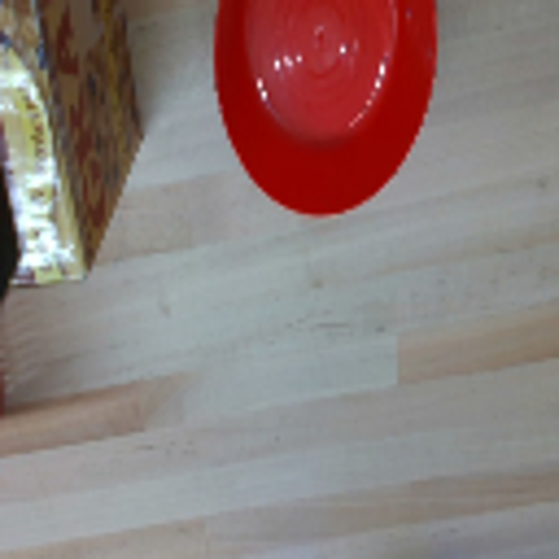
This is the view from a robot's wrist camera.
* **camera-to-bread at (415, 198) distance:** Can't see any bread
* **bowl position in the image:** (329, 98)
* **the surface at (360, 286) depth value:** 14.8 inches
